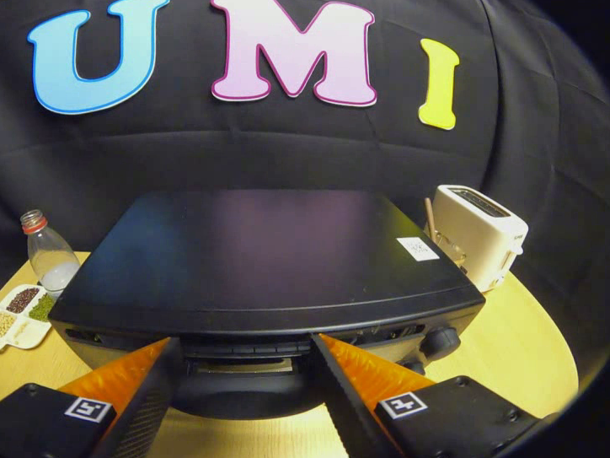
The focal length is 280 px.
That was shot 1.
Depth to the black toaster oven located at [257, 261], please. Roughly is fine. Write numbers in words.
one hundred ninety-seven millimetres
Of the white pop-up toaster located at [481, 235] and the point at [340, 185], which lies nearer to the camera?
the white pop-up toaster located at [481, 235]
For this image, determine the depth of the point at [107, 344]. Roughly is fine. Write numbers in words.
one hundred twenty-five millimetres
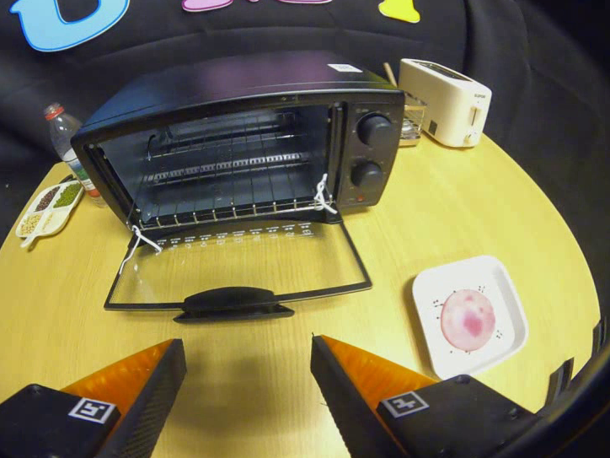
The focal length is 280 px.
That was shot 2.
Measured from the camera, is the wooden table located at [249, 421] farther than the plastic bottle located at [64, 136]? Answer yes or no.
no
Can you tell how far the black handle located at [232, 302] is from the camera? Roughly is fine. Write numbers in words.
two hundred forty-five millimetres
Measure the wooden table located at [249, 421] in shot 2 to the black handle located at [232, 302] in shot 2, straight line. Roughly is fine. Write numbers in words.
one hundred forty-five millimetres
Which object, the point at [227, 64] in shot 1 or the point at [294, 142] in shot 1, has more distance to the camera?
the point at [294, 142] in shot 1
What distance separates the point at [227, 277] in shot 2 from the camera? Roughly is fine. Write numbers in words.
three hundred eight millimetres
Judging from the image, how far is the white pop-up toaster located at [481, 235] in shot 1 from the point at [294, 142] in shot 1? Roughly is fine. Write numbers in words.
four hundred twenty-two millimetres
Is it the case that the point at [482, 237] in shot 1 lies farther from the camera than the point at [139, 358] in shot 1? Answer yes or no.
yes
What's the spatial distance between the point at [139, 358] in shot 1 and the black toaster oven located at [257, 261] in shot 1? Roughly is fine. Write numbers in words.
one hundred fourteen millimetres
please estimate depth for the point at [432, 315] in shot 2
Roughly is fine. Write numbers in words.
two hundred eighty-two millimetres
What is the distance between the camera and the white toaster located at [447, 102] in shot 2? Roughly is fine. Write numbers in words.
four hundred thirteen millimetres
